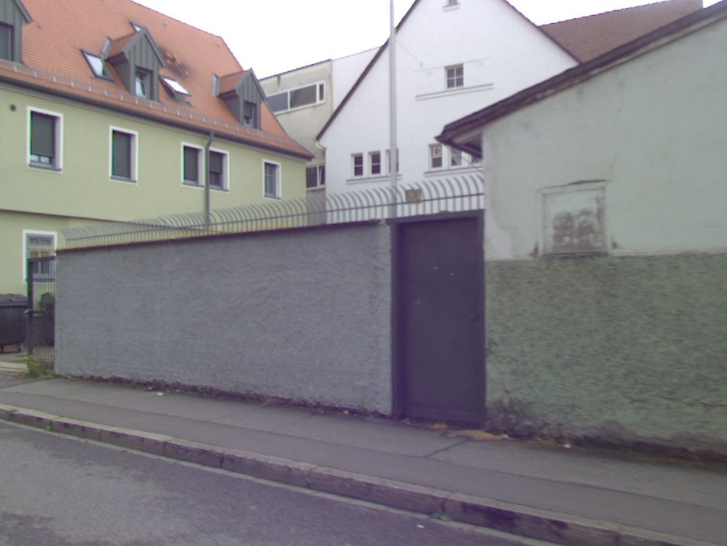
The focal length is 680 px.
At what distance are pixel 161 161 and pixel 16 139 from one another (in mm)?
4708

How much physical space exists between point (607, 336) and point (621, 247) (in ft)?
2.45

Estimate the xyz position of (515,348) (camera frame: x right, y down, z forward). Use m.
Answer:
(1.42, 0.68, 6.42)

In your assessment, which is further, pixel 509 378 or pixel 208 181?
pixel 208 181

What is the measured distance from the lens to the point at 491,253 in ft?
21.6

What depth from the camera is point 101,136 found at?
19854 mm

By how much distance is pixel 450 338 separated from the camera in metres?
7.02

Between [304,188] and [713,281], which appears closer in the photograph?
[713,281]

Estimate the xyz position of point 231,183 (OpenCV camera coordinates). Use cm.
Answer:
(-471, -308, 2411)

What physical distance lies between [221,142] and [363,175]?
7.37 metres

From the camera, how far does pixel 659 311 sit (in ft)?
18.6

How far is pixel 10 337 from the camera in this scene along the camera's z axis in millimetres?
16451

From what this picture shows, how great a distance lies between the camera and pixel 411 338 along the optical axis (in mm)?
7325

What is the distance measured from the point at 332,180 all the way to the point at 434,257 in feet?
76.3

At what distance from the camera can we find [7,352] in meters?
17.6

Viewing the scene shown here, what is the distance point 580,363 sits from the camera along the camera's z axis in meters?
6.04

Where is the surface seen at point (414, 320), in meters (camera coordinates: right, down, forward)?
(0.54, 0.49, 7.27)

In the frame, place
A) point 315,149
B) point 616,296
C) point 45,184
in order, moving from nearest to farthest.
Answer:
point 616,296 → point 45,184 → point 315,149

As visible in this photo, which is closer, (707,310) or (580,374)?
(707,310)

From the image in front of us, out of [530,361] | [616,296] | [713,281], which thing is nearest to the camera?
[713,281]

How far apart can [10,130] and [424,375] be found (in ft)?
49.8

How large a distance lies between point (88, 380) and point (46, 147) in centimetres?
1032

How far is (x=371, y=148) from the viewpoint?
29081mm
